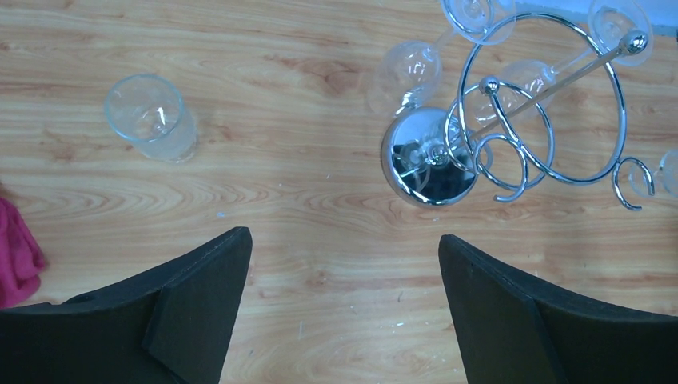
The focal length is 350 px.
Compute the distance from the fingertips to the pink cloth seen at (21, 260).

approximately 40.4 centimetres

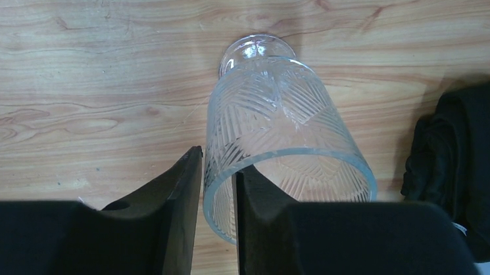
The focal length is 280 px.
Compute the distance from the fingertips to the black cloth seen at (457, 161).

approximately 17.3 centimetres

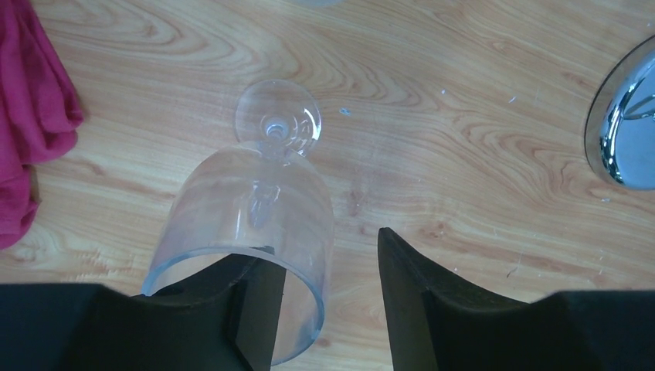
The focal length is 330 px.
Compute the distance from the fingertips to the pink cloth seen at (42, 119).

approximately 21.3 centimetres

